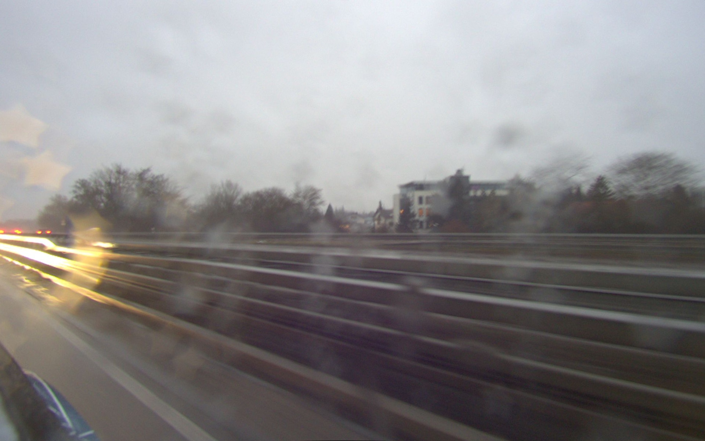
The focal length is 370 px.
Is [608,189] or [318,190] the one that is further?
[318,190]

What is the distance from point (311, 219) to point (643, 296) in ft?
184

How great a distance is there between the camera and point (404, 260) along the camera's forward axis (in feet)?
13.7

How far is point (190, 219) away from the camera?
4672 cm

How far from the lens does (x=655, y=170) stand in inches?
1318

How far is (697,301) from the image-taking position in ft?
9.17

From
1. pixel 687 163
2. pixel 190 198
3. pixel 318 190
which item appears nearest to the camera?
pixel 687 163

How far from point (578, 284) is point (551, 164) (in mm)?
36877

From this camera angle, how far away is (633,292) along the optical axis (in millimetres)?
3112

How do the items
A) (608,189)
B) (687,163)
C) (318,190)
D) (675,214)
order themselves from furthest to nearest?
(318,190), (608,189), (687,163), (675,214)

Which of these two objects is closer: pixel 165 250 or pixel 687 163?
pixel 165 250

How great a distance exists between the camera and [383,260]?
4363 mm

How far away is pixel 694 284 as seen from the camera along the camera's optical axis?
8.52 ft

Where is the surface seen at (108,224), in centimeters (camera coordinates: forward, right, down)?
(6600, -4307, 89)

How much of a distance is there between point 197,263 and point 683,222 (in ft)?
105

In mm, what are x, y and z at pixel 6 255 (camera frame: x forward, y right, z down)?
(20187, -18742, 1955)

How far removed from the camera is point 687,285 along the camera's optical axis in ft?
8.72

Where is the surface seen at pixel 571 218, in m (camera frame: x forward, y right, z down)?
(29.55, 18.12, -0.06)

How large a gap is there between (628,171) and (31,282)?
1681 inches

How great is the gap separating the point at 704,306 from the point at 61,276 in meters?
13.6

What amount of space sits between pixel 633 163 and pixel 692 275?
4106 cm

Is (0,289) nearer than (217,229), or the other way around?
(0,289)

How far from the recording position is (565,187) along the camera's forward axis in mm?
32611
